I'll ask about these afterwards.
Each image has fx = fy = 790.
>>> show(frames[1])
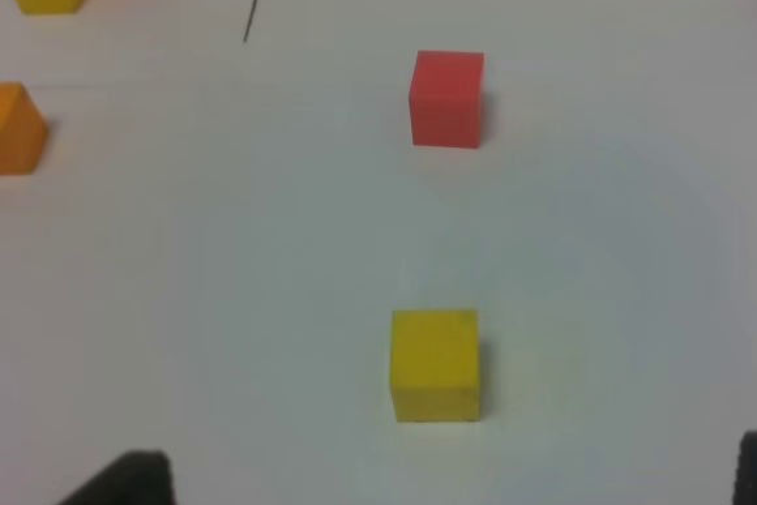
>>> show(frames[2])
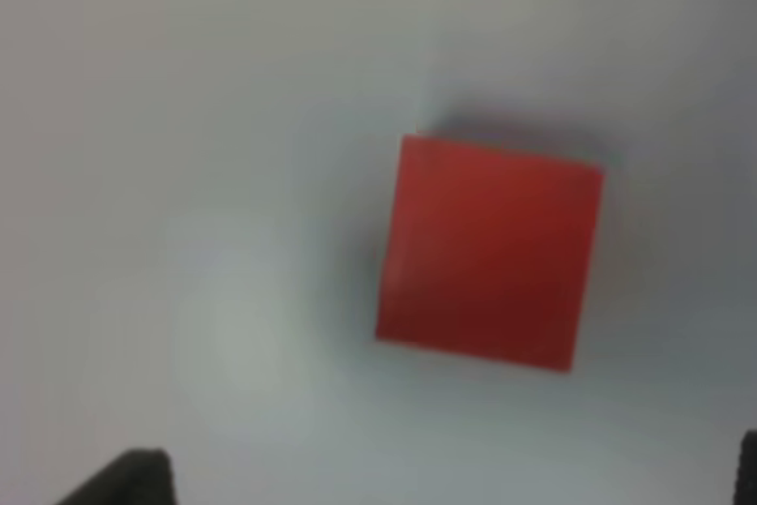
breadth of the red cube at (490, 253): 1.5 inches
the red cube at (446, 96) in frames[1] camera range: 18.0 inches
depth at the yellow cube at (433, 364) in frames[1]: 13.9 inches
